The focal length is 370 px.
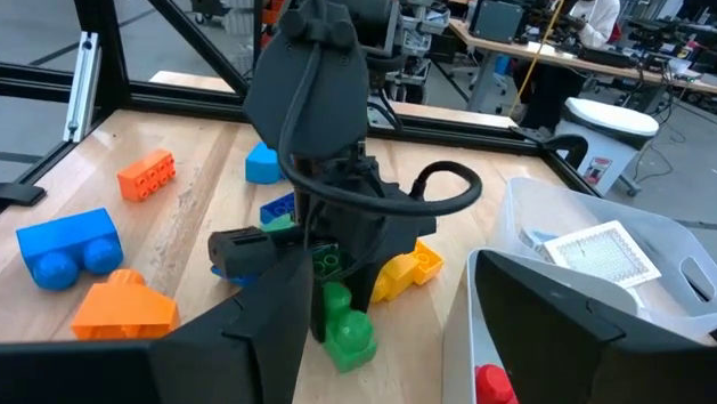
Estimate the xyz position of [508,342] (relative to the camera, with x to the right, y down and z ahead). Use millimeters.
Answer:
(36, 33, 87)

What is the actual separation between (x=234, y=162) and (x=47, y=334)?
275 millimetres

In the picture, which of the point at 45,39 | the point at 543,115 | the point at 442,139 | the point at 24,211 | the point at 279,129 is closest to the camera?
the point at 279,129

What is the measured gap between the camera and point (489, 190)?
545 millimetres

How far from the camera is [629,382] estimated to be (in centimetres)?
5.3

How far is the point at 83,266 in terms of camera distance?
30.8cm

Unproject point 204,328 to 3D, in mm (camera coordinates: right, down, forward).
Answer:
(-26, 21, 62)

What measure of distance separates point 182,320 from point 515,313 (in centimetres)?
28.5

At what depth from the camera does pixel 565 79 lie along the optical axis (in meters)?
2.308

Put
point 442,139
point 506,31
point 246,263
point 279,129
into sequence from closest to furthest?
1. point 279,129
2. point 246,263
3. point 442,139
4. point 506,31

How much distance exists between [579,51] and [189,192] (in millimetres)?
2432

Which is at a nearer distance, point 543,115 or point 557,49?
point 557,49

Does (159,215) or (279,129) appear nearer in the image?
(279,129)

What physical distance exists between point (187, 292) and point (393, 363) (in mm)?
184

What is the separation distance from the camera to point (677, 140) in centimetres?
352.3

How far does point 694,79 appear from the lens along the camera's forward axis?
2.191 metres

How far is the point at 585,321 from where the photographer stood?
0.210 feet

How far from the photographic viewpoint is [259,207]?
42.5 cm

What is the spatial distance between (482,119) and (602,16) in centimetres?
211.9

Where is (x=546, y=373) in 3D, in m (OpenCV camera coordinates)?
(0.037, 0.034, 0.072)

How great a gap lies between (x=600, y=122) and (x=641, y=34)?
4.847ft

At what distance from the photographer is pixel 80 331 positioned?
0.249 meters

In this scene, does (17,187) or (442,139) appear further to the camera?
(442,139)
